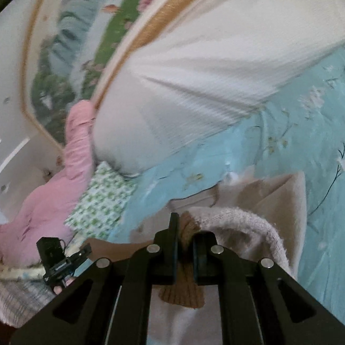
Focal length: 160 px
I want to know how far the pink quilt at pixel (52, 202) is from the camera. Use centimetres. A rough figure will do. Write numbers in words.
fifty-nine centimetres
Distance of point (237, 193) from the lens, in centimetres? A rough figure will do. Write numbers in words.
thirty-two centimetres
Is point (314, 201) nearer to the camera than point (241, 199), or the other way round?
point (314, 201)
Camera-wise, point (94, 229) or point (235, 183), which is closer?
point (235, 183)
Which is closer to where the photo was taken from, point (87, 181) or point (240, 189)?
point (240, 189)
